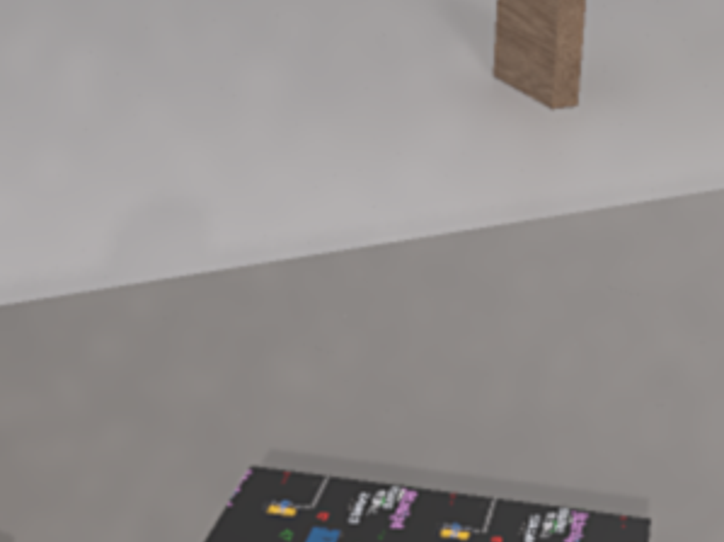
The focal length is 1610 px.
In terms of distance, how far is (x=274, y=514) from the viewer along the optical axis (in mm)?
742

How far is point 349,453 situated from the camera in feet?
2.791

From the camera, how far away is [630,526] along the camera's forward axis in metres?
0.735

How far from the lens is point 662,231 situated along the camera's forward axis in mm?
1146

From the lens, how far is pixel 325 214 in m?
2.904

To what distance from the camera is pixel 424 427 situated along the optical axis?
0.878m

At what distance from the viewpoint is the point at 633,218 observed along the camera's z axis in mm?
1166

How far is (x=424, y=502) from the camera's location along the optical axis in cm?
75.3

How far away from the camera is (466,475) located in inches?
32.74
